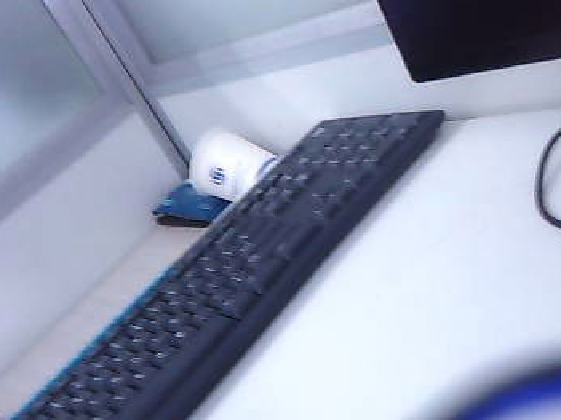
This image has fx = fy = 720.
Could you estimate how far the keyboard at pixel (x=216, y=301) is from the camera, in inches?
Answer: 20.6 inches
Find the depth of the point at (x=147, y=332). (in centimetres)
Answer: 53.3 centimetres
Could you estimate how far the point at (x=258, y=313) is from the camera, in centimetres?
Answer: 49.2 centimetres
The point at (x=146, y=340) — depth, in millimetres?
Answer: 524 millimetres
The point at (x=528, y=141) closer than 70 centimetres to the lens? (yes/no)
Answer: yes
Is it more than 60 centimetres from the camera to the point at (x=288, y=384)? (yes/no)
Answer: no
